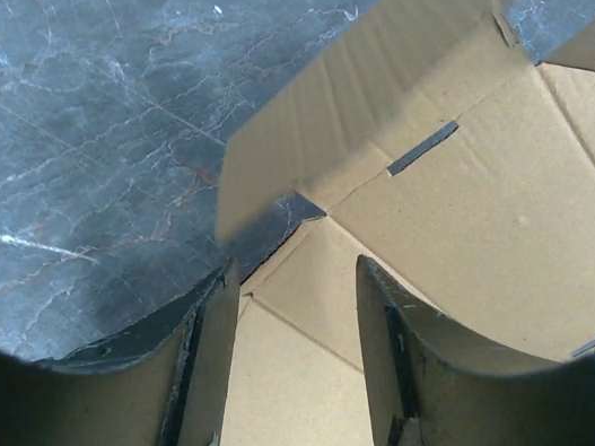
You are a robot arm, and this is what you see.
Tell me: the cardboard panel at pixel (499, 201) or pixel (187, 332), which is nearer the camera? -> Pixel (187, 332).
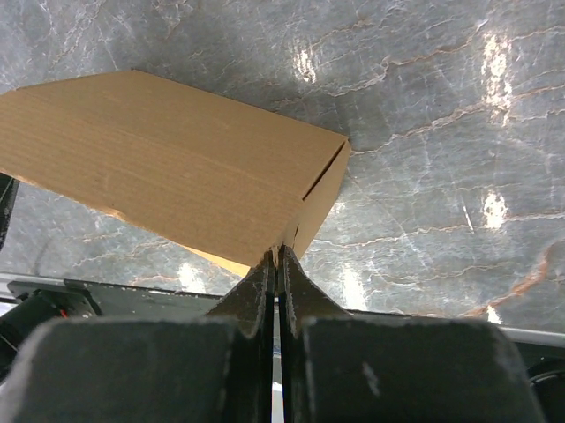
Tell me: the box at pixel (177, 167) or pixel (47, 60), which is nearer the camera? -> The box at pixel (177, 167).
